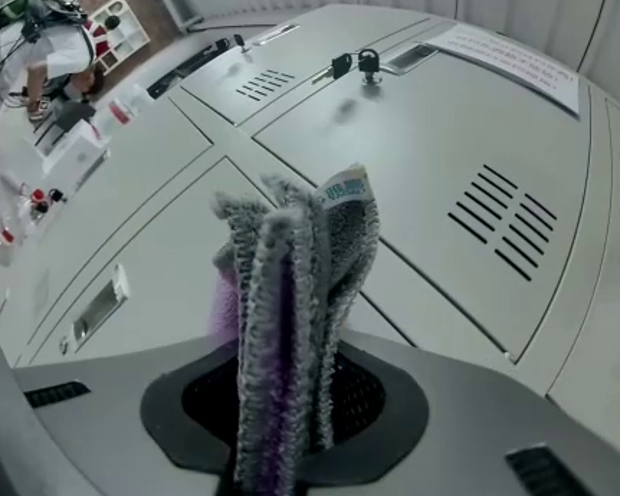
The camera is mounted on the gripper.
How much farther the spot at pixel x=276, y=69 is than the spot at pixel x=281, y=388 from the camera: seventeen centimetres.
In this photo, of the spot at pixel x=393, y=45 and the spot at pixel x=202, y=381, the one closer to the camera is the spot at pixel x=202, y=381.
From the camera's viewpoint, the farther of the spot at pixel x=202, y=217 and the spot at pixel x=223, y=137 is the spot at pixel x=223, y=137.
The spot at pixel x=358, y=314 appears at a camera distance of twelve centimetres.
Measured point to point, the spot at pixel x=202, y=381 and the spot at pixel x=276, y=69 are thirty-four centimetres apart.
